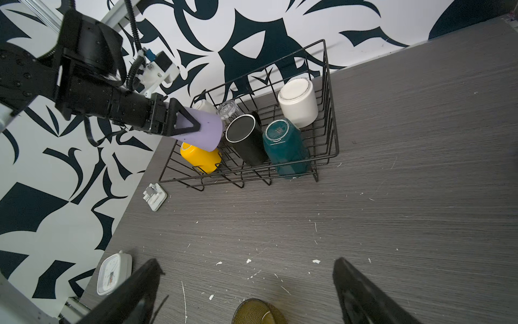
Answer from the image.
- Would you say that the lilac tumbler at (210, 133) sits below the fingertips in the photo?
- No.
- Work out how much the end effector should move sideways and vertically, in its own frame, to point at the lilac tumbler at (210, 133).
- The gripper should go 8cm left and 4cm down.
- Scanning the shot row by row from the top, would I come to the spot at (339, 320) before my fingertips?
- No.
